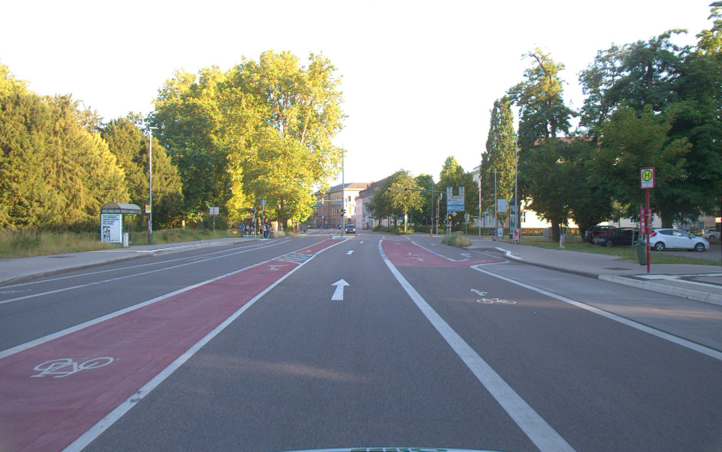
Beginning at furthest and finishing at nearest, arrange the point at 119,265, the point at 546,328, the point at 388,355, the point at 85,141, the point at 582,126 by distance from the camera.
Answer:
the point at 85,141 → the point at 582,126 → the point at 119,265 → the point at 546,328 → the point at 388,355

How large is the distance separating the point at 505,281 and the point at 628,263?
28.1 feet

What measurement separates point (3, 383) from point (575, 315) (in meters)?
8.39

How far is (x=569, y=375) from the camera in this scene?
617 cm

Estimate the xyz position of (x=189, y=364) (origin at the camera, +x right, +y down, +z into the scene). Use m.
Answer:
(-1.90, 1.44, 6.50)

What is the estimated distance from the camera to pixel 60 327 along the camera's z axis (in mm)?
9084

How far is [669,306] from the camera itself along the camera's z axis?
38.9ft

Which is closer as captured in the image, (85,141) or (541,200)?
(541,200)

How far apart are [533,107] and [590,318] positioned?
53.7 metres

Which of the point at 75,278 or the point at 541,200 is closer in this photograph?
the point at 75,278

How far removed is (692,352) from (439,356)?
3.19m

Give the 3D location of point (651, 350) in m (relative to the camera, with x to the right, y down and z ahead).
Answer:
(3.54, 1.51, 7.56)

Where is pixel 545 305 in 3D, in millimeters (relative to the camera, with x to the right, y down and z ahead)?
(3422, 1514, 11623)

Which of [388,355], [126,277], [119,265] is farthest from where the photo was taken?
[119,265]

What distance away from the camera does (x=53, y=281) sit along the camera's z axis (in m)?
18.6

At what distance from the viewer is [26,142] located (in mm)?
62901

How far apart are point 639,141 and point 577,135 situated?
32.2m

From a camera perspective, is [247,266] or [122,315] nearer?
[122,315]

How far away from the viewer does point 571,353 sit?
7315 millimetres

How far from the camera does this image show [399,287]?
14.6m

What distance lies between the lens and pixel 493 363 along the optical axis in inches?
265

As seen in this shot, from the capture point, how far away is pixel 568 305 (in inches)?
462

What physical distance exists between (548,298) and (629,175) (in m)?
14.9
